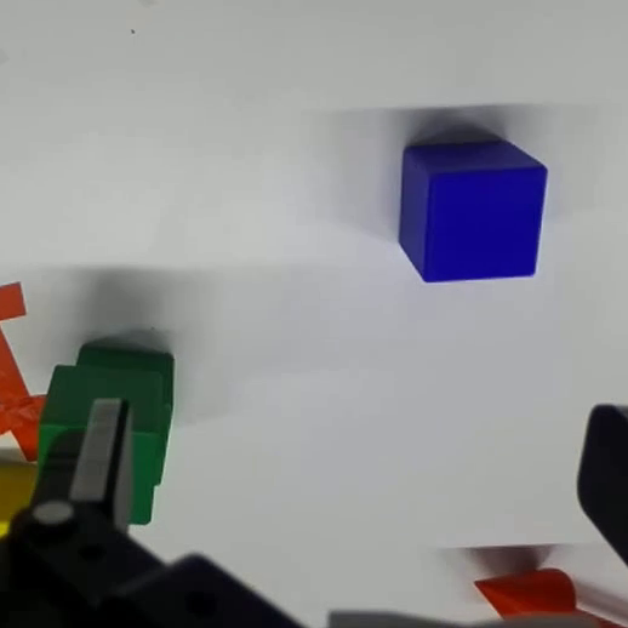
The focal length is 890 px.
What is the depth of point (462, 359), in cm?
45.1
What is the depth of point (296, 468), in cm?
48.0
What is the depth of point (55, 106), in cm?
39.3
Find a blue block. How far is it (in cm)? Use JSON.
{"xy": [475, 186], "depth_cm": 35.7}
